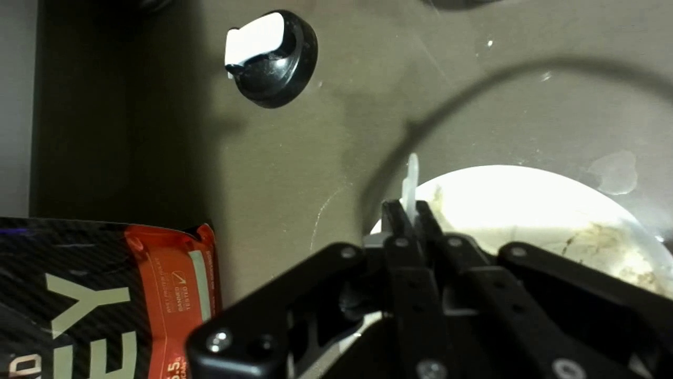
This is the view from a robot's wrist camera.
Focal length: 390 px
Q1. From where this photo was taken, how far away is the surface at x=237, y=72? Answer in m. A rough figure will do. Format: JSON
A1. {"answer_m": 0.37}

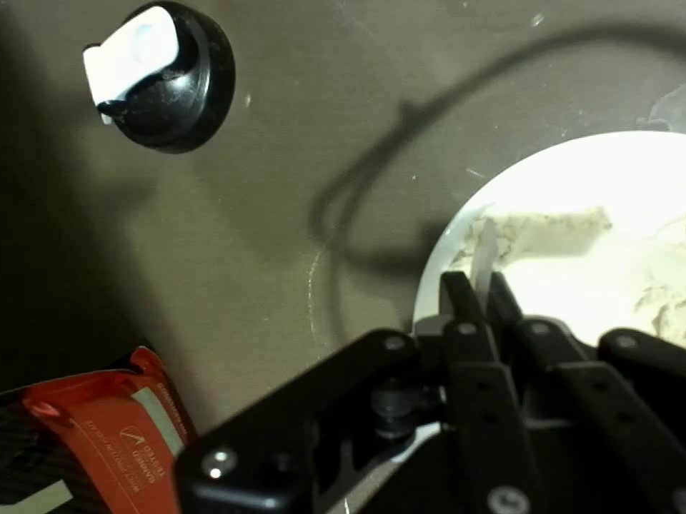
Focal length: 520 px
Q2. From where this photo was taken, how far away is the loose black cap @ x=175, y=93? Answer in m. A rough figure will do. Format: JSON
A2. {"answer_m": 0.33}

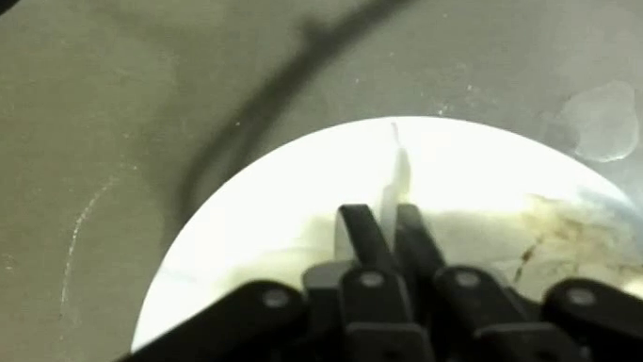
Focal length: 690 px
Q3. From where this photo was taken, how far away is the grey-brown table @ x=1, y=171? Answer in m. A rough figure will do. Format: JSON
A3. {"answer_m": 0.32}

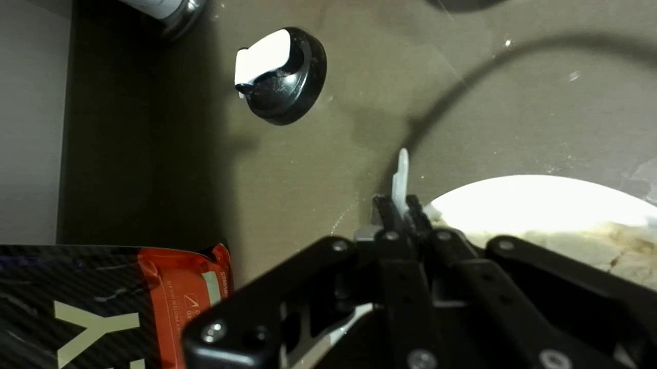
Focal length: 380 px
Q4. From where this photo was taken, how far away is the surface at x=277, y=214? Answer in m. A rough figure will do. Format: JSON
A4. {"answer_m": 0.36}

